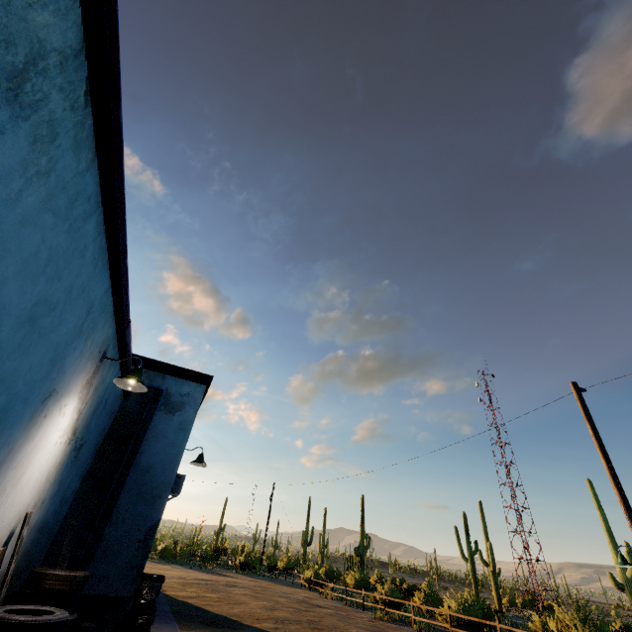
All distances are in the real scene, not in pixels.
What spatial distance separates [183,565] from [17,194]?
38.9 meters

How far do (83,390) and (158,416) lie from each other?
10.4 feet

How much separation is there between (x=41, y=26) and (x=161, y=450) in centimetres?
708

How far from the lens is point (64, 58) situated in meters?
1.87

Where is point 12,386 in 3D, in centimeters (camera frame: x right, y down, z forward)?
(-246, 57, 257)

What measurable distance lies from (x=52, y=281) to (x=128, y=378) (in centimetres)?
214

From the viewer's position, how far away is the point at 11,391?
2.58m

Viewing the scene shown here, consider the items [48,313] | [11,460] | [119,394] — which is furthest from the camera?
[119,394]

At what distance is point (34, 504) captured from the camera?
13.1 ft

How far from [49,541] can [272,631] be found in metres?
6.83

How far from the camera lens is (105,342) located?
4440 millimetres

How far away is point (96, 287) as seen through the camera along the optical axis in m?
3.48

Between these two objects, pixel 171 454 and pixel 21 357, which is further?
pixel 171 454

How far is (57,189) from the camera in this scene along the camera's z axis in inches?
88.1

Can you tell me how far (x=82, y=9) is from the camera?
1.86 meters

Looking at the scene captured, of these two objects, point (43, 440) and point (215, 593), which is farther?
point (215, 593)

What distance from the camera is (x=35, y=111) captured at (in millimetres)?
1795

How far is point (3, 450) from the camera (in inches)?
110

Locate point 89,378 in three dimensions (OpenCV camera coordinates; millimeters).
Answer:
(-3102, 860, 4338)

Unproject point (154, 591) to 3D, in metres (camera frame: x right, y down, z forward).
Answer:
(-3.92, 6.67, 7.67)

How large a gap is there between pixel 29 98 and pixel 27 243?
886 millimetres

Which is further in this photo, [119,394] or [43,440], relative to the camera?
[119,394]

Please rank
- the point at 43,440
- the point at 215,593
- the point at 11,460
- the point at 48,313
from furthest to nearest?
the point at 215,593
the point at 43,440
the point at 11,460
the point at 48,313
